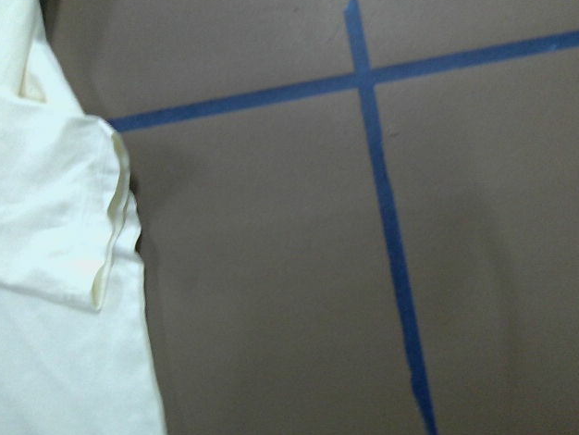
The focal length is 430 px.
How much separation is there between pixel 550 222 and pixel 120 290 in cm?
24.5

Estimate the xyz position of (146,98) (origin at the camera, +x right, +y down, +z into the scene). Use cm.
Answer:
(-8.4, -7.0, 25.1)

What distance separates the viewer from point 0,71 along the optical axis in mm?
252

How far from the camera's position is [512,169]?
0.751ft

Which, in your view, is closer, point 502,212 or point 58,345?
point 502,212

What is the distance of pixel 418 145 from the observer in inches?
9.29

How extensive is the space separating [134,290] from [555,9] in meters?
0.283

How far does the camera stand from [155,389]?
0.251 metres

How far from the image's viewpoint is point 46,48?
25.6 centimetres

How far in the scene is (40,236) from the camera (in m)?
0.250

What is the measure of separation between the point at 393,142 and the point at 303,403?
15.5 centimetres

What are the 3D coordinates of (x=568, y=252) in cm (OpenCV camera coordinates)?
(15.1, 1.9, 23.0)

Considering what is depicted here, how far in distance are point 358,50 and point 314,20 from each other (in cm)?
3.0

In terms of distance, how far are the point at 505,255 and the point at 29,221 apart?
0.889 ft

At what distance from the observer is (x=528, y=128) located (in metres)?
0.230

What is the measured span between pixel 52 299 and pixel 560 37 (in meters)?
0.324

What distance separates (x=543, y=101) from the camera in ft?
0.756

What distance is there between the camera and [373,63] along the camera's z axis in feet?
0.782

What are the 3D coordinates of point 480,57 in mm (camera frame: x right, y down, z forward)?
(105, -88, 233)
